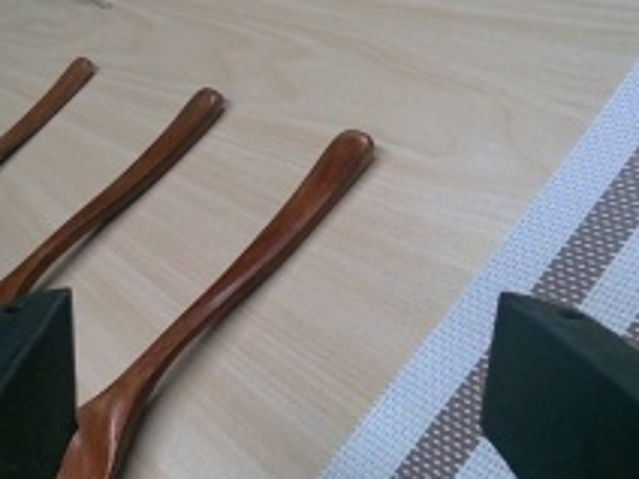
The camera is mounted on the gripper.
At what distance from the camera does point (143, 125) appear? Measure in mm. Roughly is fine. Digits only. Answer: 283
Tell me which of point (79, 46) and point (236, 293) sits nearer to the lens. Answer: point (236, 293)
What's the camera's distance to point (266, 40)? Measure in mm. Roughly is fine. Digits only. Answer: 285
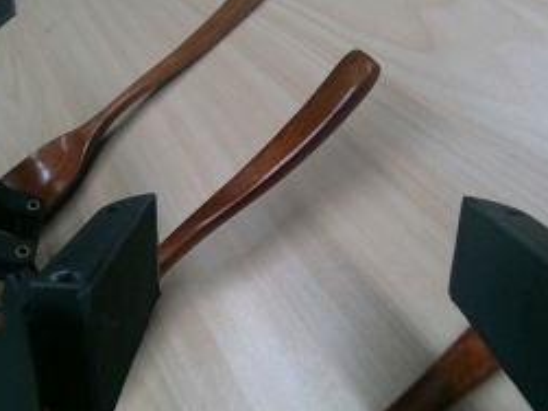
At what distance from the camera does point (435, 158) appear? Measure in mm. Roughly is fine. Digits only. Answer: 158
Tell me which of point (97, 79) and point (431, 296) sits nearer to the lens. Answer: point (431, 296)
What's the camera's distance to point (204, 245)? Measure in mm. Roughly is fine. Digits only. Answer: 185
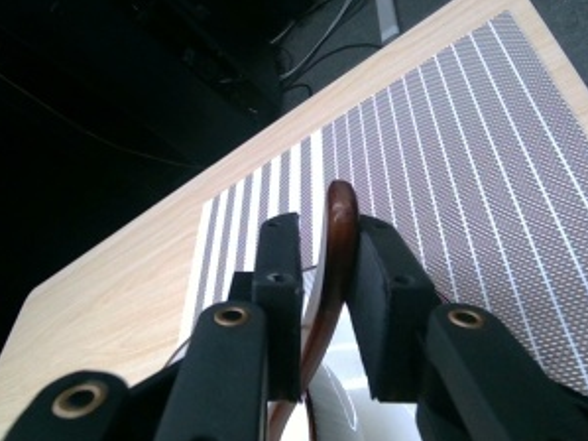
At what distance from the camera does point (571, 73) appear? Measure in mm. Roughly is fine. Digits only. Answer: 224
Tell me which of point (189, 115) and point (54, 325) sits nearer to the lens. Answer: point (54, 325)
What's the camera's distance to point (309, 91)? Measure in mm. Roughly is fine. Digits only. Answer: 1769
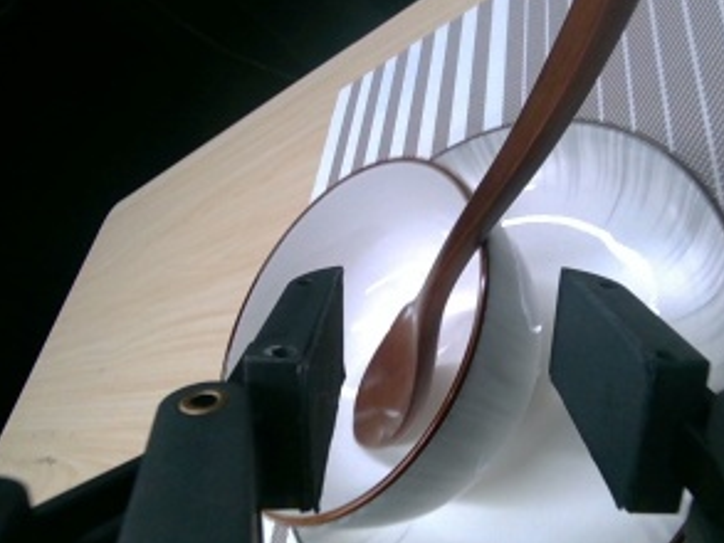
At what distance from the camera does point (616, 460) appear? Measure in mm. Roughly is fine. Digits only. Answer: 77
Tell me which of point (184, 90) and point (25, 297) sits nearer to the lens. Answer: point (25, 297)
What's the camera's distance to point (421, 480)? Measure in mm. Roughly is fine. Digits only. Answer: 128
